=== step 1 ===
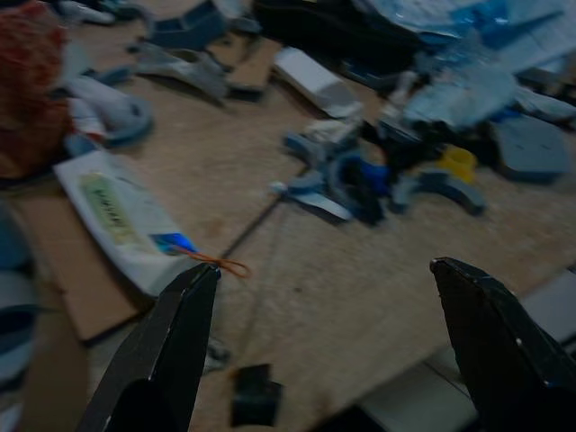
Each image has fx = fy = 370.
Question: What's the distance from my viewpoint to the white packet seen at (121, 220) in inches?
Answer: 8.6

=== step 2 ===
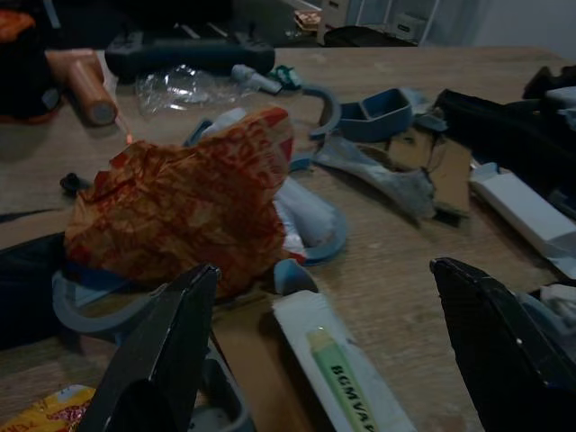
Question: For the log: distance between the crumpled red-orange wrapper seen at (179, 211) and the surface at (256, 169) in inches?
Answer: 2.1

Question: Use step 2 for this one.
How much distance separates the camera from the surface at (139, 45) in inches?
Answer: 17.2

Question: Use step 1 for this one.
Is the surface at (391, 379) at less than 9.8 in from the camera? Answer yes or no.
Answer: yes

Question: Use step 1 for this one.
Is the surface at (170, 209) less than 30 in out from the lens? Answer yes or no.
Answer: yes

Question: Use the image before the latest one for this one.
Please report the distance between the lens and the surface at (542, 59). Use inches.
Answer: 15.8

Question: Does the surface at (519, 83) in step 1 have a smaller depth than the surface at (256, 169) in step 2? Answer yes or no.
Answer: no

